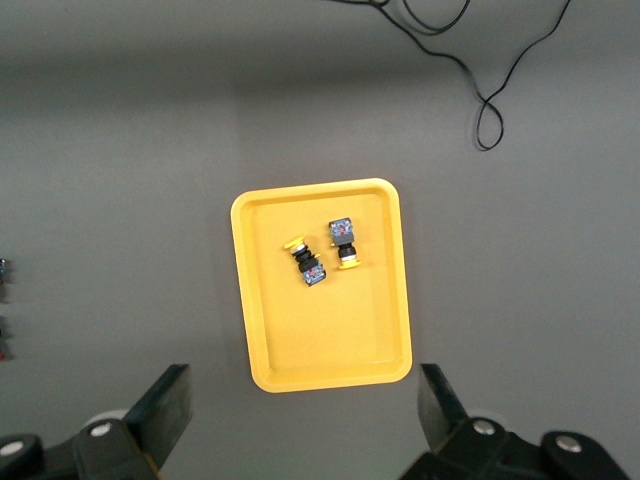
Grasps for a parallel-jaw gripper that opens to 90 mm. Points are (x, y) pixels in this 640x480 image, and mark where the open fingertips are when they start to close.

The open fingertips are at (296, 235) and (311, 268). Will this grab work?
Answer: No

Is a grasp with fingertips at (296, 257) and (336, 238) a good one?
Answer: No

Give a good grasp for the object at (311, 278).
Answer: [[293, 266], [321, 251]]

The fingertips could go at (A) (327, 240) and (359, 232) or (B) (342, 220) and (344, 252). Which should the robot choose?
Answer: A

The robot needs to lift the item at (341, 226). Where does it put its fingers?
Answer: [[328, 246], [360, 237]]

